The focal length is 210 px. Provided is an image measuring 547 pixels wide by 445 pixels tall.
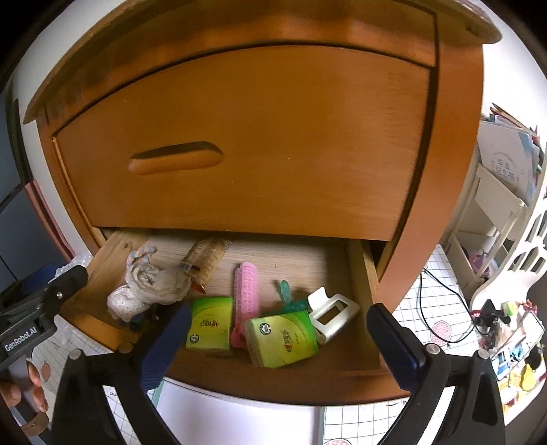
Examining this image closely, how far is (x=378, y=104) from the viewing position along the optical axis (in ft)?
0.321

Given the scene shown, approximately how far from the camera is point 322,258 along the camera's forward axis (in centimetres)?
30.1

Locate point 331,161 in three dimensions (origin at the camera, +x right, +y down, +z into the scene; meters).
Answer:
(0.039, -0.048, 0.132)

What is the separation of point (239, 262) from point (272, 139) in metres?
0.206

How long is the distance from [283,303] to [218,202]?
0.146m

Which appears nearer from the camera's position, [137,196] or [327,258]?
[137,196]

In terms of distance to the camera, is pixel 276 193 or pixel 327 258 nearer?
pixel 276 193

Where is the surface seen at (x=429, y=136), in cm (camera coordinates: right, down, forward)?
(10.1, -6.3, 9.8)

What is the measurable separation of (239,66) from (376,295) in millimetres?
214

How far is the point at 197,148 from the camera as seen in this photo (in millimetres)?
153

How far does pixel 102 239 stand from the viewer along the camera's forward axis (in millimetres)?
262

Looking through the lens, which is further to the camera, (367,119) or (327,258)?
(327,258)

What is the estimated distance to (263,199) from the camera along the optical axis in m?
0.166

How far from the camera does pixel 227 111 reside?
0.404 ft

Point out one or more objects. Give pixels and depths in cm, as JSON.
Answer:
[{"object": "pink hair roller", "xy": [247, 291], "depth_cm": 24.2}, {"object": "tan roller", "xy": [209, 255], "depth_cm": 28.4}]

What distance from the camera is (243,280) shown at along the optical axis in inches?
10.03

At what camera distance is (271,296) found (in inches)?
10.10

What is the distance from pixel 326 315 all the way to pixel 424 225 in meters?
0.132
